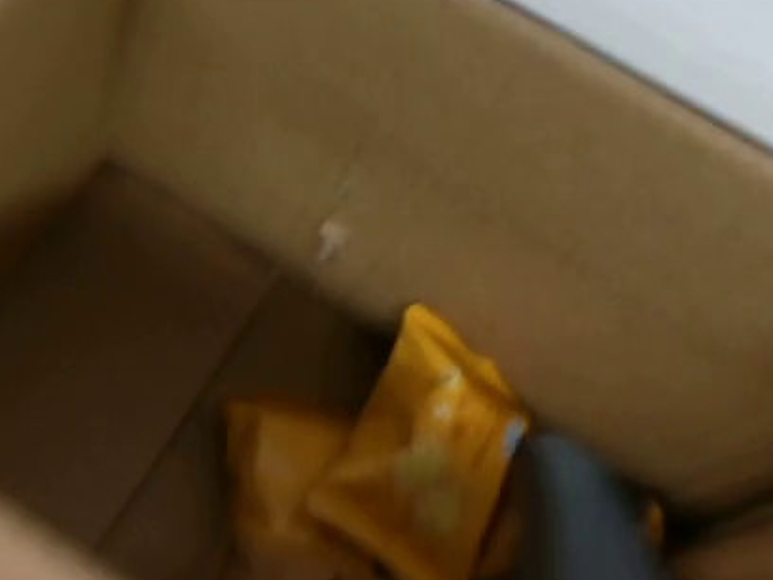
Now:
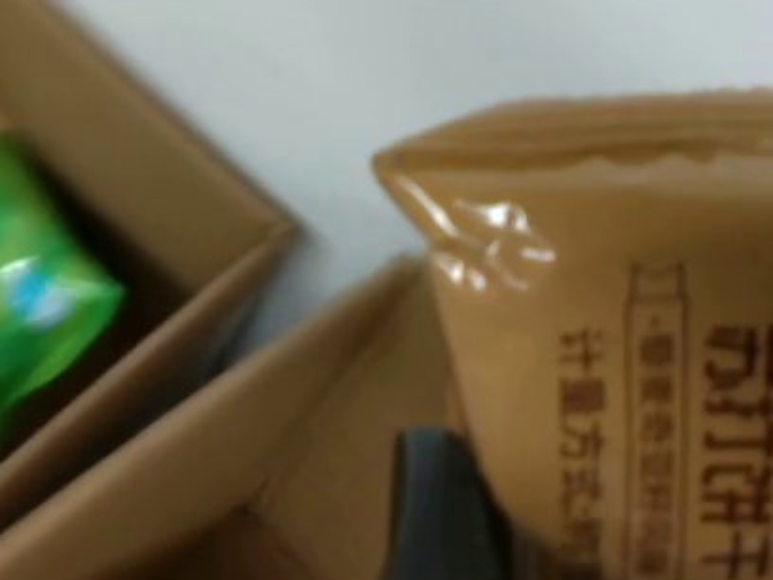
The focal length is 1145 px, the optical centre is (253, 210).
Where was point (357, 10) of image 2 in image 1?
out of view
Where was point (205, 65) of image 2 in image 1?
out of view
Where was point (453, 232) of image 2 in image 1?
moved
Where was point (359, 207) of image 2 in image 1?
out of view
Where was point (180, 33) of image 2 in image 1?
out of view
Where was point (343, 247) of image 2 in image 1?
out of view
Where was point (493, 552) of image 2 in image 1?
on the gripper
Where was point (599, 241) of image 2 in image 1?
out of view
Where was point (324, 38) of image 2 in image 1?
out of view
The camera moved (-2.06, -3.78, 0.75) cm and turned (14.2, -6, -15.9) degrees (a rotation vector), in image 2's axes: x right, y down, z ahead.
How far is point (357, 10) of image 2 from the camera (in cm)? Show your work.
Match in image 1: out of view, so can't triangulate
Depth ≈ 31.3 cm
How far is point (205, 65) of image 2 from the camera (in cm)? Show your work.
Match in image 1: out of view, so can't triangulate
Depth ≈ 36.5 cm
